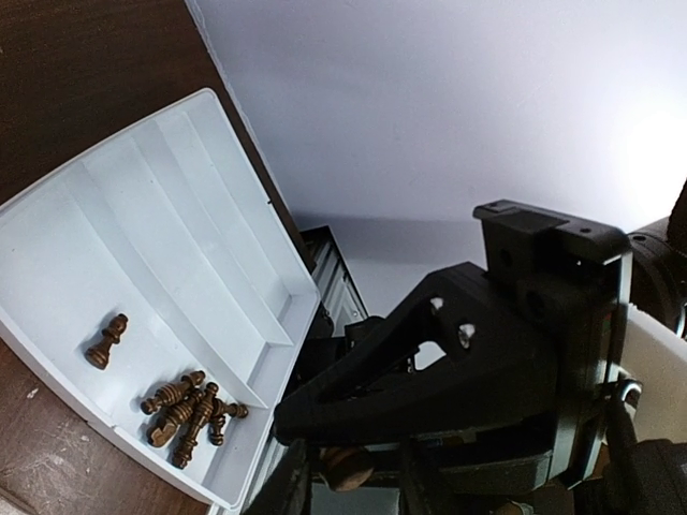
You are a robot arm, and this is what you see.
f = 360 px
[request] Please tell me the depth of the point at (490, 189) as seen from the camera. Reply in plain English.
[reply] That's 47.0 centimetres.
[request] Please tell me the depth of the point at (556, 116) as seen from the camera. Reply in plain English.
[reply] That's 38.4 centimetres.
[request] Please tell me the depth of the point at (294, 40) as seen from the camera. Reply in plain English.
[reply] That's 39.5 centimetres.
